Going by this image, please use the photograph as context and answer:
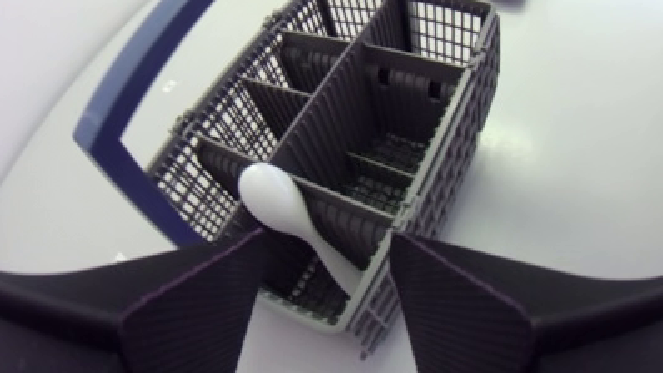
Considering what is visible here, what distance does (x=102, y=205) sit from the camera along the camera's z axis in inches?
14.53

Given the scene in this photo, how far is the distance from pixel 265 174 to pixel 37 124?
0.589 meters

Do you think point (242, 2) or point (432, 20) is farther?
point (242, 2)

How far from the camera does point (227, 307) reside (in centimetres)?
8.1

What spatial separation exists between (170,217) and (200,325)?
80 millimetres

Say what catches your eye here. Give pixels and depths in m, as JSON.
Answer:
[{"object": "spoon", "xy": [285, 207], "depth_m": 0.185}]

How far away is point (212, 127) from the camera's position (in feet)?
0.787

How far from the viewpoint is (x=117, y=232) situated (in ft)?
1.131

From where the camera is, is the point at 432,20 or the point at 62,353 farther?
the point at 432,20

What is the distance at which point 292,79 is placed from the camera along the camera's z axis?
11.30 inches

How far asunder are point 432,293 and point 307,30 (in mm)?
260

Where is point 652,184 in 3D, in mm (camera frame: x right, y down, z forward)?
(269, 7, 233)

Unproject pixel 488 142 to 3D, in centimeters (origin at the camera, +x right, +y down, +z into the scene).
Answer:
(13.1, -3.5, 29.4)

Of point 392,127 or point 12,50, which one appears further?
point 12,50

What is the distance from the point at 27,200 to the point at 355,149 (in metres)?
0.480

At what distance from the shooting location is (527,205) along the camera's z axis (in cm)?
26.0

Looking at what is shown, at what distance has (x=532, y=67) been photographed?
0.319 metres

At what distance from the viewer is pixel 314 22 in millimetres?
287
